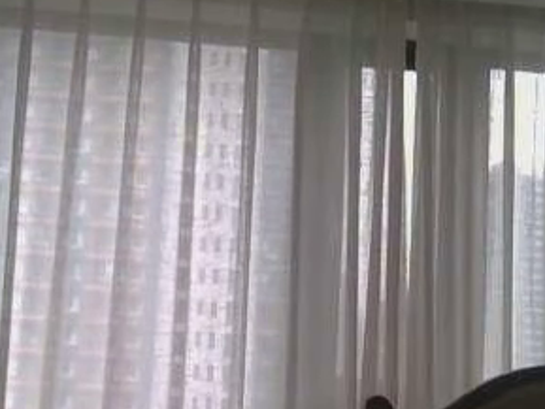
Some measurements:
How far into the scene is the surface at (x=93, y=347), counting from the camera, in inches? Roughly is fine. About 93 inches.
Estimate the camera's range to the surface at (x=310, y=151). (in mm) It's roughly 2622 millimetres from the lens.
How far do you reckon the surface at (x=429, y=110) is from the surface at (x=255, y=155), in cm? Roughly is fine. Roughly 65 centimetres in a straight line.
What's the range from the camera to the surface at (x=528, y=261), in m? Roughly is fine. Estimated at 2.67 metres.
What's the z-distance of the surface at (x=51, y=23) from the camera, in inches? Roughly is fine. About 102 inches from the camera.
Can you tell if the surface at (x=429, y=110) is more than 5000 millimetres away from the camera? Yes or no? No.
